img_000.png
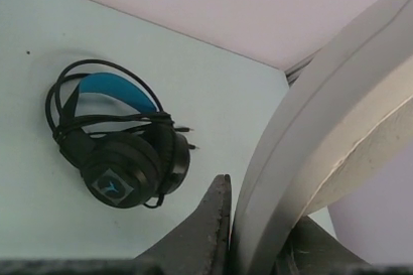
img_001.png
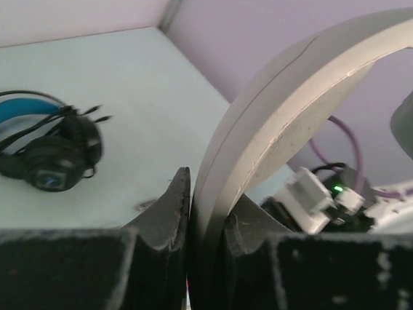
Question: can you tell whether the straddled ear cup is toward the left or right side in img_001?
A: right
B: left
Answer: B

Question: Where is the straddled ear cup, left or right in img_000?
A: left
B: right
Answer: A

